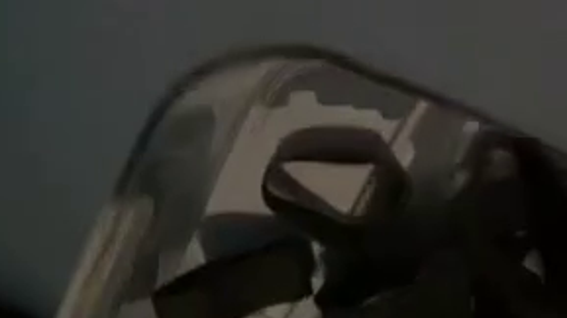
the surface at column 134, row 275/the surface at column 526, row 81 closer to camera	The surface at column 526, row 81
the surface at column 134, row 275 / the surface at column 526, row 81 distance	163 millimetres
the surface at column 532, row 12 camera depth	210 millimetres
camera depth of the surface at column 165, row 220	247 millimetres
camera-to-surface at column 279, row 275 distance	233 millimetres
